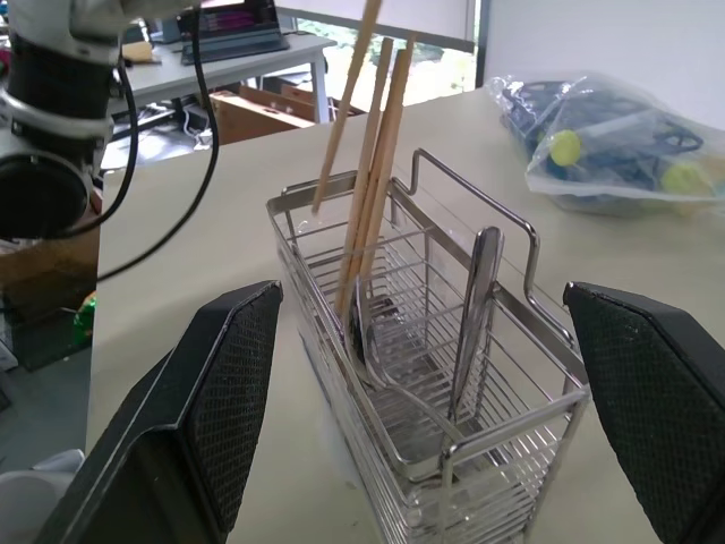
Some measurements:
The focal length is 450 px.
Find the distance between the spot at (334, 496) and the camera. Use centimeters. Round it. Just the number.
28

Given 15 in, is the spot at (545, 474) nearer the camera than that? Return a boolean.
true

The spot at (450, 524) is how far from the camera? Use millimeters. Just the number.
196

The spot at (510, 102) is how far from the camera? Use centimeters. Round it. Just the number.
64

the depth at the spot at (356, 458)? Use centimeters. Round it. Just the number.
30

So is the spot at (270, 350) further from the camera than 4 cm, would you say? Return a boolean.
true

